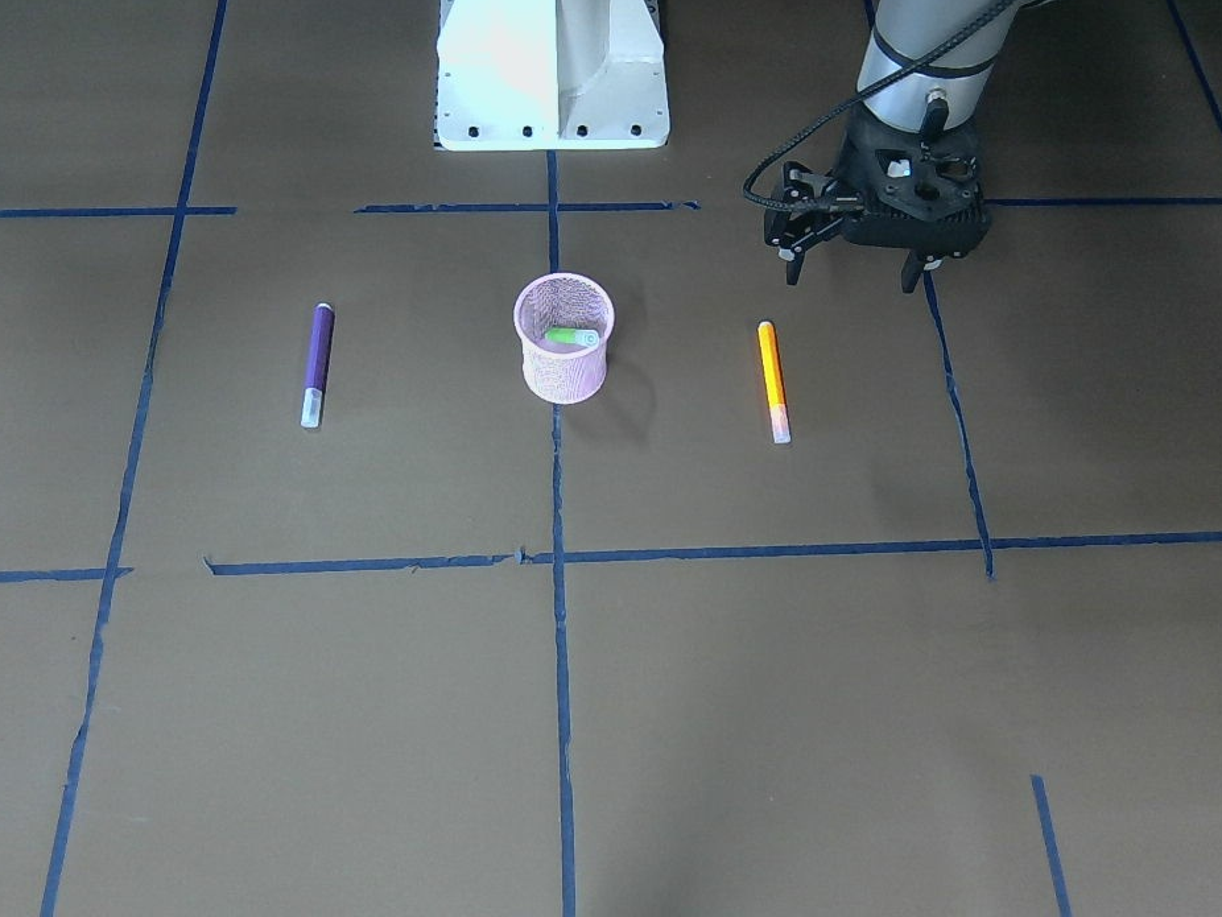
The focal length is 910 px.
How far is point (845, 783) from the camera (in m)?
0.76
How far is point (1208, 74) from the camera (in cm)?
112.6
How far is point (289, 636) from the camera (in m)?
0.80
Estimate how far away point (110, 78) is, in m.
1.04
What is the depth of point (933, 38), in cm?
50.7
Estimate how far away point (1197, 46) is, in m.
1.14
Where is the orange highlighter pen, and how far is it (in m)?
(776, 388), 0.914 m
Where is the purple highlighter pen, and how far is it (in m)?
(322, 322), 0.917 m
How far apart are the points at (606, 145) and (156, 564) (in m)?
0.64
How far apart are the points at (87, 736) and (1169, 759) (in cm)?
91.5
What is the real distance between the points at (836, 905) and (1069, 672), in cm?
29.5
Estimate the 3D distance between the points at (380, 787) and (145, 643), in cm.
24.2
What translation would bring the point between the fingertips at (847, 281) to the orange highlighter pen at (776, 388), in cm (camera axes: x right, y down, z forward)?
-2.5, 7.3, 18.6
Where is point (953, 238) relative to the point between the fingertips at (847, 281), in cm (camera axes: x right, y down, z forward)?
1.8, 0.7, -18.1
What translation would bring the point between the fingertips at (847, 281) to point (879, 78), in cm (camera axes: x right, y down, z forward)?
-2.6, -8.9, -18.1
